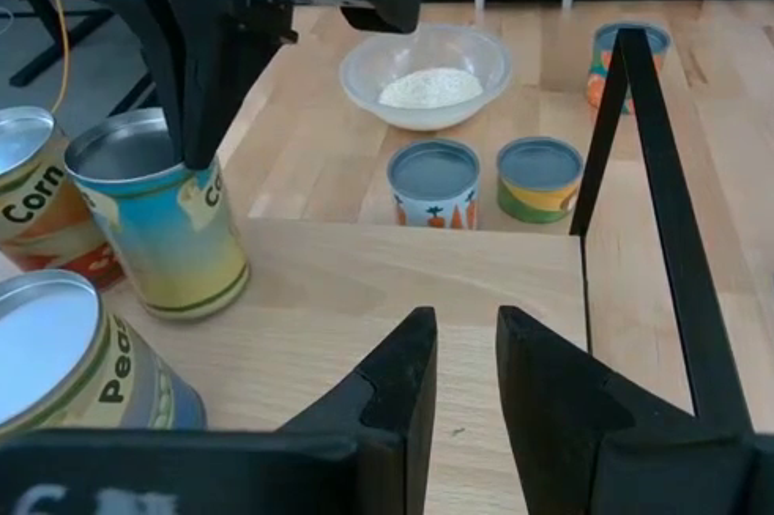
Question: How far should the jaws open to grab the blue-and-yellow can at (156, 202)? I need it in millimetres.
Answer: Approximately 65 millimeters.

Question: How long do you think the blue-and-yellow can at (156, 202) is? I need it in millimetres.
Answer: Approximately 117 millimeters.

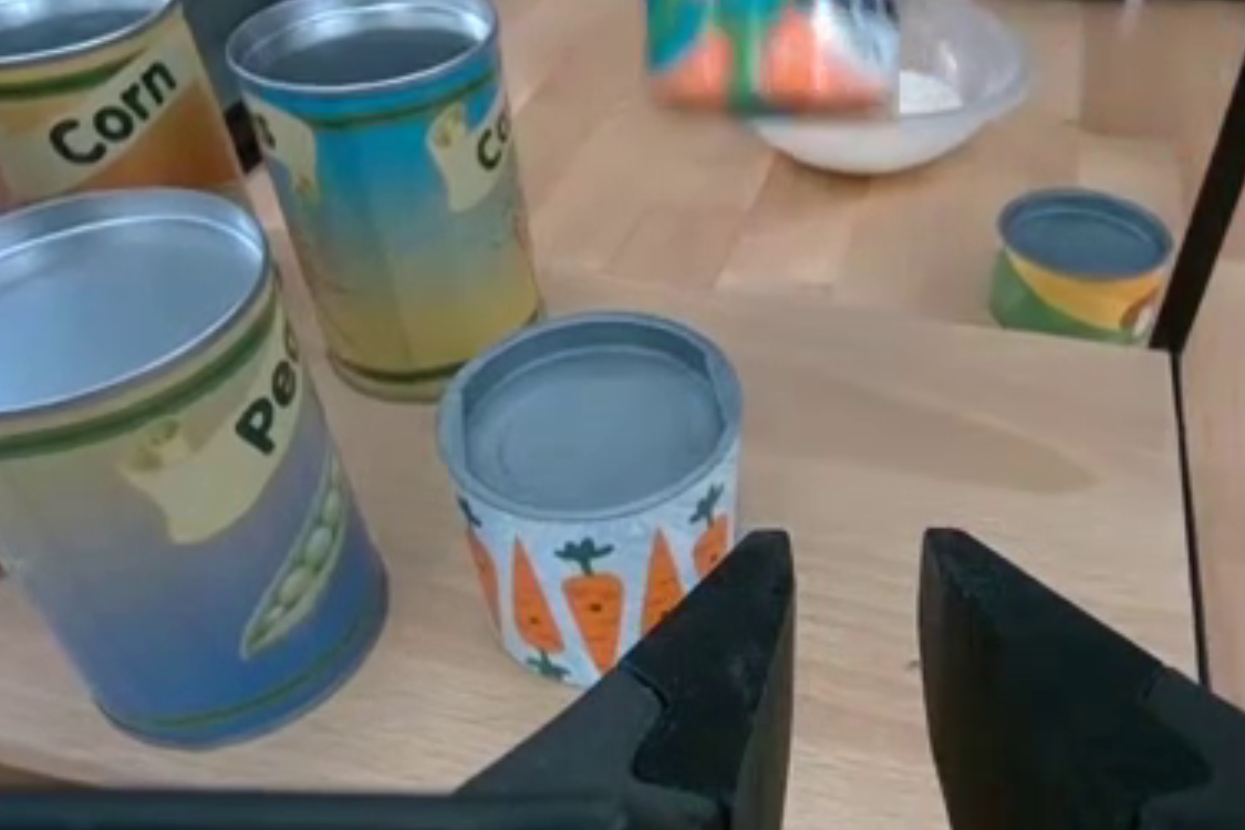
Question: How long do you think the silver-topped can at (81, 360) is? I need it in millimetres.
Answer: Approximately 115 millimeters.

